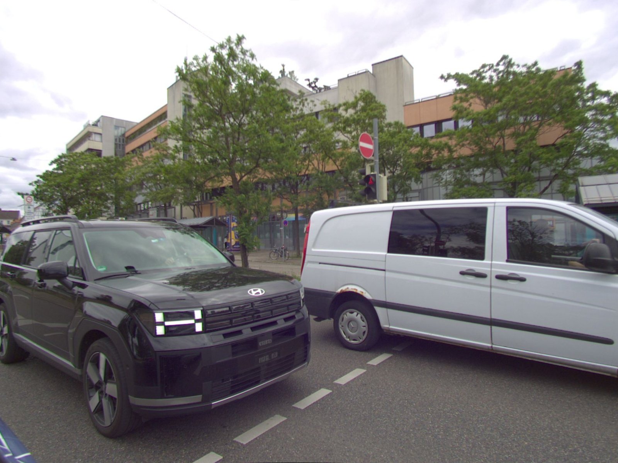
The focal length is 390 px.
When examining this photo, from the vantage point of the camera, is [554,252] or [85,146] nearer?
[554,252]

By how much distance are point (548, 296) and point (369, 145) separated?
6.02m

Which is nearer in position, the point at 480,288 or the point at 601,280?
the point at 601,280

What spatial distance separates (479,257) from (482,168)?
104ft

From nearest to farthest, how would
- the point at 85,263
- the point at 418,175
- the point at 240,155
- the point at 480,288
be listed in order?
1. the point at 480,288
2. the point at 85,263
3. the point at 240,155
4. the point at 418,175

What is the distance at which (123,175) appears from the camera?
1806 inches

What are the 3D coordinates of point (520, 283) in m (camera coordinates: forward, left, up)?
(3.85, -2.07, -0.50)

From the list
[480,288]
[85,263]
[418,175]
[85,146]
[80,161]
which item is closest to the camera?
[480,288]

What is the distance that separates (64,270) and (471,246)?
4.91 meters

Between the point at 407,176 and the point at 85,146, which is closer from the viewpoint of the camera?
the point at 407,176

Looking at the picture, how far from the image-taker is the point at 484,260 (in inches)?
192

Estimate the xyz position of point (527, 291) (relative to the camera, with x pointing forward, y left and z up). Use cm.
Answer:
(381, -212, -56)

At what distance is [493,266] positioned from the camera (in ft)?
13.2

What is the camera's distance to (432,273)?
173 inches

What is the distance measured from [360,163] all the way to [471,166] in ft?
30.9

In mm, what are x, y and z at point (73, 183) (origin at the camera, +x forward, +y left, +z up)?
(46216, 28739, 5722)

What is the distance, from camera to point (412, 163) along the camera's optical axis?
2409 cm

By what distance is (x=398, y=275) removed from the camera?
460 cm

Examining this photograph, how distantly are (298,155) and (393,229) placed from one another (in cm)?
608

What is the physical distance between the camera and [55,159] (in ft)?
157

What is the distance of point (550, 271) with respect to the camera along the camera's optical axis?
3734mm

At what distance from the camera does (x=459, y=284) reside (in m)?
4.15

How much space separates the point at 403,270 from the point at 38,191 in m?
54.8
